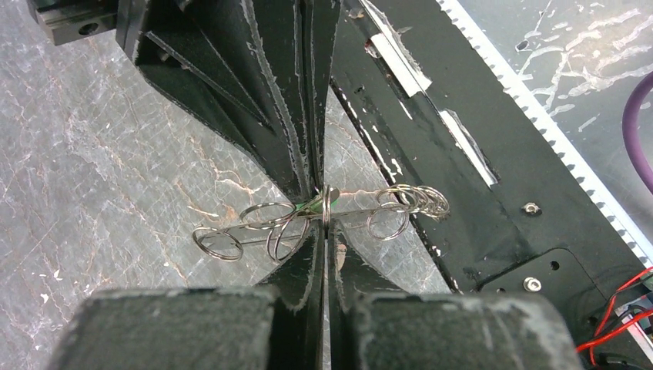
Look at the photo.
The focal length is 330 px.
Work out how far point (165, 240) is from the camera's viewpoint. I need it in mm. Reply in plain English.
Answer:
From the viewpoint of this photo, point (165, 240) is 310 mm away.
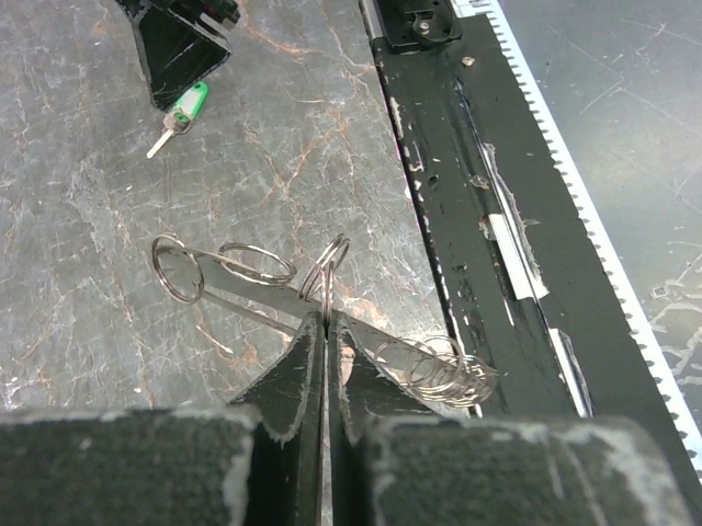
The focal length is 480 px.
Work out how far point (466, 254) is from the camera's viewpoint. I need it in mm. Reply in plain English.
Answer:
From the viewpoint of this photo, point (466, 254) is 348 mm away.
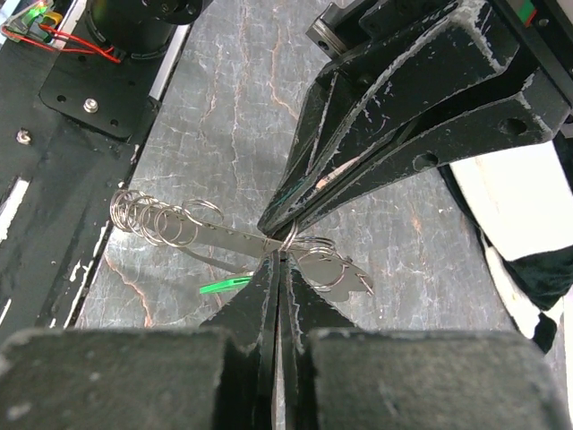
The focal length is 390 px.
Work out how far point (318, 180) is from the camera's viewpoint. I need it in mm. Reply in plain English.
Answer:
From the viewpoint of this photo, point (318, 180) is 158 mm away.
